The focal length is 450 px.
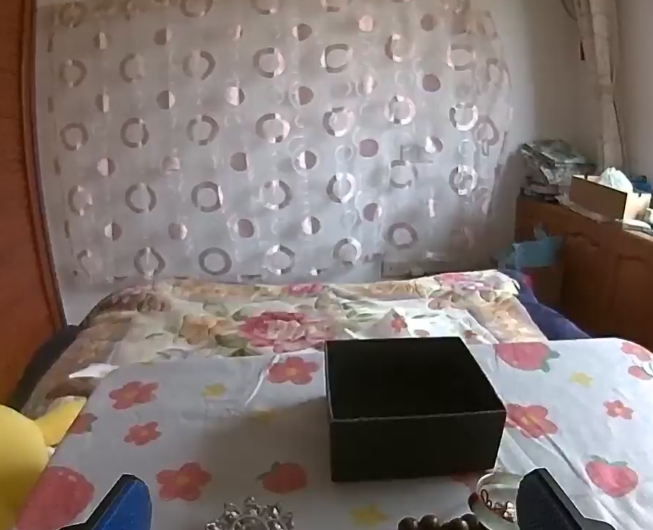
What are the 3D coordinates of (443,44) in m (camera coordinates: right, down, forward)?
(0.560, -1.122, 2.020)

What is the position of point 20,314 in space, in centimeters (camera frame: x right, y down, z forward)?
(-79.4, 9.1, 98.1)

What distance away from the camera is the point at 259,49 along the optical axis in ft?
6.35

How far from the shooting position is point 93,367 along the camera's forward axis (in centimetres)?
89.3

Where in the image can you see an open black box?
(412, 411)

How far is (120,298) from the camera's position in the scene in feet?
4.38

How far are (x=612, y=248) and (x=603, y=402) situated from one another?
1.49m

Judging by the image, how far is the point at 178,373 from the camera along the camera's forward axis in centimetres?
46.2

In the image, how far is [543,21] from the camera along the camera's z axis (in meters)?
2.04

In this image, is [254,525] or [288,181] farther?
[288,181]

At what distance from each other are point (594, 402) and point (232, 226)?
1923 mm

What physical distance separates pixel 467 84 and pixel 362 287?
129.4 centimetres

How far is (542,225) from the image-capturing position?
6.769 feet

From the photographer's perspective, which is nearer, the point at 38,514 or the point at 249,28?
the point at 38,514

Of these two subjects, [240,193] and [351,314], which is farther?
[240,193]

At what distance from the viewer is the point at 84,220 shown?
2.00 meters

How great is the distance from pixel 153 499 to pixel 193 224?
193.1 centimetres

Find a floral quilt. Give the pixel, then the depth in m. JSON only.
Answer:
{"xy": [304, 311], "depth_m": 1.335}

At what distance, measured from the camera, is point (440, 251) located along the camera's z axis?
229.0 cm

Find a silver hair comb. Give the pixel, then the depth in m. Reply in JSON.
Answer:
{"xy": [248, 521], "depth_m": 0.260}
